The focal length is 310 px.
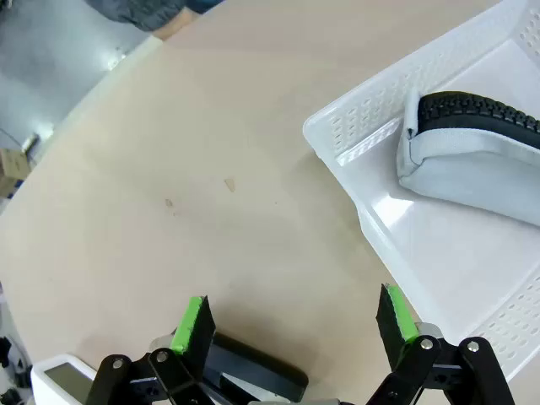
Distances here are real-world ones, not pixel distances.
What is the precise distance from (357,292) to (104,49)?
1.80 m

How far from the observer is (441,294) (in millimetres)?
212

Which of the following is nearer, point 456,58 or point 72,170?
point 456,58

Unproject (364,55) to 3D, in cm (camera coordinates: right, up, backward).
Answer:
(8.8, 14.2, -25.3)

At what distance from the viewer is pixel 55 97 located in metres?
1.41

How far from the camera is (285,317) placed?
23.5 centimetres

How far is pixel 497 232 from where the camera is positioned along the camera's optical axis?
0.21 metres

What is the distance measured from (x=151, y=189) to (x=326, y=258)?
0.17 m

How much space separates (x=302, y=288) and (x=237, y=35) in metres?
0.25

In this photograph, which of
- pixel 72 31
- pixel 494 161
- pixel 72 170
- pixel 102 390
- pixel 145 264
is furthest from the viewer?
pixel 72 31

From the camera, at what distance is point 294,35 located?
269 mm

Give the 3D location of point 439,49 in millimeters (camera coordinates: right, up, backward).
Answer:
(124, 116, -179)

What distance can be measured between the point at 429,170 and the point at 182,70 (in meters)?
0.25

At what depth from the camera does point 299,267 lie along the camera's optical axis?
0.784 feet

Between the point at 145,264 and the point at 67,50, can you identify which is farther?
the point at 67,50

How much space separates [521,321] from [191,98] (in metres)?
0.38

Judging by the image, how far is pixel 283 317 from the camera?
23.6 centimetres

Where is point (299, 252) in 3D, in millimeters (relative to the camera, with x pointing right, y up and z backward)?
(24, -36, -240)

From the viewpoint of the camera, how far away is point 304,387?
0.20 m

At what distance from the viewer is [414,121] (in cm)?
17.1

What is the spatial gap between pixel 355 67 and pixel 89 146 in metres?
0.29

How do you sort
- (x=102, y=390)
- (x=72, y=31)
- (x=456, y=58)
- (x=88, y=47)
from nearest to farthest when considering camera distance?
1. (x=102, y=390)
2. (x=456, y=58)
3. (x=72, y=31)
4. (x=88, y=47)

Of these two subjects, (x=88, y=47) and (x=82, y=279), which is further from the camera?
(x=88, y=47)
